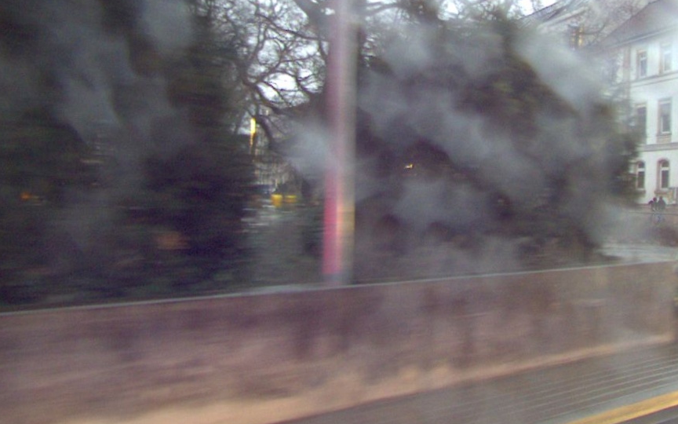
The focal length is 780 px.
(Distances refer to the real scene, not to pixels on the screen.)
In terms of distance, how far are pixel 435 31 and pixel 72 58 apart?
164 inches

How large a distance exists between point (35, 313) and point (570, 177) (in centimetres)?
558

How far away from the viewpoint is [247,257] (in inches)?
281

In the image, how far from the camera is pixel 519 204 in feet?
26.3

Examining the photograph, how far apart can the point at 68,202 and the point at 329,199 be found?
4267 millimetres

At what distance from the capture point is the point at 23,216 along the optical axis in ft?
18.8

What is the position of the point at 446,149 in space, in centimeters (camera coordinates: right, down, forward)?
(113, -63, 810)

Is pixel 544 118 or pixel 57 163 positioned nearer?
pixel 57 163

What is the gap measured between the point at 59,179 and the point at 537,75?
196 inches

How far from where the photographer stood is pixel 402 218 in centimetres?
796

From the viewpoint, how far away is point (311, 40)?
21.8 meters

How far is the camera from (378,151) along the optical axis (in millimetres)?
8090

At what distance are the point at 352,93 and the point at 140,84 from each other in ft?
10.1

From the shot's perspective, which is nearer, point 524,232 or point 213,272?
point 213,272

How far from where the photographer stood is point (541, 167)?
813cm

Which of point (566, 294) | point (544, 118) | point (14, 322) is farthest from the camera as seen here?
point (544, 118)

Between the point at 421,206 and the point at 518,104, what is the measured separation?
1.35m

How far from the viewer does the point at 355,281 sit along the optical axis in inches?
276

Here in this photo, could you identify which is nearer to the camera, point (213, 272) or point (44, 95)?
point (44, 95)

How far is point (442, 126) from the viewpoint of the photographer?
8029 mm

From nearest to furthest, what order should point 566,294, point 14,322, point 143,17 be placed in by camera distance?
point 14,322 → point 143,17 → point 566,294

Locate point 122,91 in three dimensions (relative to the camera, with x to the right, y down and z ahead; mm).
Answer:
(-1681, -902, 6084)

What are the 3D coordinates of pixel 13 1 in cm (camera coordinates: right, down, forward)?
(-228, -143, 549)
